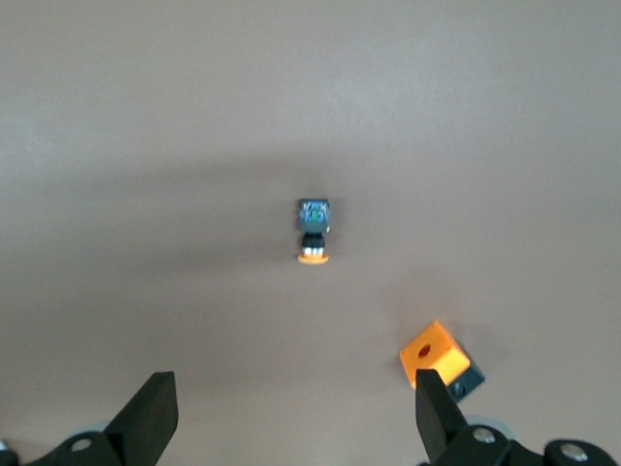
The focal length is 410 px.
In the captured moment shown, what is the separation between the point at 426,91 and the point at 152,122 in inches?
13.20

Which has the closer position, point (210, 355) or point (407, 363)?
point (407, 363)

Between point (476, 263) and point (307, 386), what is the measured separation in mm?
292

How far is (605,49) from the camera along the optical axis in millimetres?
472

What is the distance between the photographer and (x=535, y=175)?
0.51 meters

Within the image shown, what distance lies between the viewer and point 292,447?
2.005ft

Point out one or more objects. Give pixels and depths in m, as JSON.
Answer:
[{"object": "button", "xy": [313, 230], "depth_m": 0.504}]

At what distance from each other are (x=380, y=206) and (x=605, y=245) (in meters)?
0.31

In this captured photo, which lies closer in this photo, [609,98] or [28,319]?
[609,98]

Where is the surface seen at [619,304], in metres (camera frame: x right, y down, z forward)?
(0.431, 0.099, 0.551)

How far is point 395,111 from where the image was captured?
493 mm

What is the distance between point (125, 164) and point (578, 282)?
61.7 centimetres

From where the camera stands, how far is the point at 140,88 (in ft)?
1.61

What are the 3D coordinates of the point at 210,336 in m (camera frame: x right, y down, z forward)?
(-0.138, 0.143, 0.567)

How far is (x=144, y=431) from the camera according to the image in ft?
0.41

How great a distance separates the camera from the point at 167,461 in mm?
618

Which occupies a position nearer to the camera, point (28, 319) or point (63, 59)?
point (63, 59)

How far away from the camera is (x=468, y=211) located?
1.713ft
